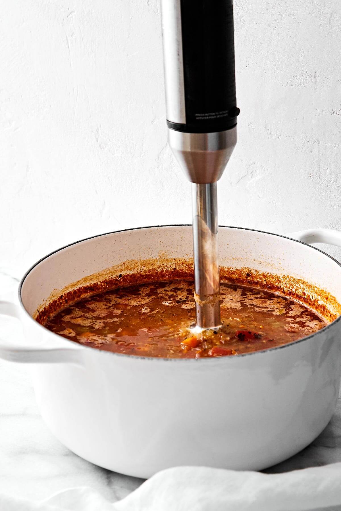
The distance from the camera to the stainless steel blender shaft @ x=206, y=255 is 91.7cm.
